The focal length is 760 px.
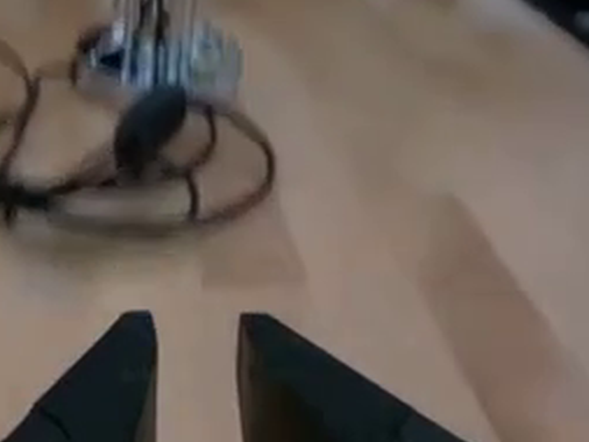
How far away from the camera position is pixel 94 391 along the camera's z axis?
7.6 centimetres

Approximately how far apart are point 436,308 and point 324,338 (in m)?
0.05

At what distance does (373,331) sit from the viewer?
0.27 m

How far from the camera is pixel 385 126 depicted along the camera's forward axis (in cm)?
40.4

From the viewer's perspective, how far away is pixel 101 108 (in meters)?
0.40

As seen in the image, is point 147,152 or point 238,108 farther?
point 238,108

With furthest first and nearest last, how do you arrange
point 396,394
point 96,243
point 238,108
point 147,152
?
point 238,108 → point 147,152 → point 96,243 → point 396,394

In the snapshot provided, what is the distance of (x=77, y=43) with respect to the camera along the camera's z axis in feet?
1.41

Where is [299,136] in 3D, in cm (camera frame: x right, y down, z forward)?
(0.1, -4.3, 38.7)

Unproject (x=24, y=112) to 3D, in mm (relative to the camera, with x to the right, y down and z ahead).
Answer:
(-141, -57, 377)

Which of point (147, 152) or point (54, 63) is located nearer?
point (147, 152)

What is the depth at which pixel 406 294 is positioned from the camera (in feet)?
0.96

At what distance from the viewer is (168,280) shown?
11.10 inches

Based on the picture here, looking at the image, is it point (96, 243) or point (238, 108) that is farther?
point (238, 108)

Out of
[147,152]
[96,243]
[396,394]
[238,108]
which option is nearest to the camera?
[396,394]

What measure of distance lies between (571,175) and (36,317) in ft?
0.83

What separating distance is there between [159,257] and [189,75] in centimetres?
14.5

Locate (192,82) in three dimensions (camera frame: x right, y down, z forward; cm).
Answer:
(-5.5, -7.4, 40.2)

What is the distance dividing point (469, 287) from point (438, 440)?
9.20 inches

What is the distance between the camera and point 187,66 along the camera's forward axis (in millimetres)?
409

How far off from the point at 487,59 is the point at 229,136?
0.633 ft

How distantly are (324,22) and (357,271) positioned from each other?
273 millimetres

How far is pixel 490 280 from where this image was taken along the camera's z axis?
30.6 centimetres
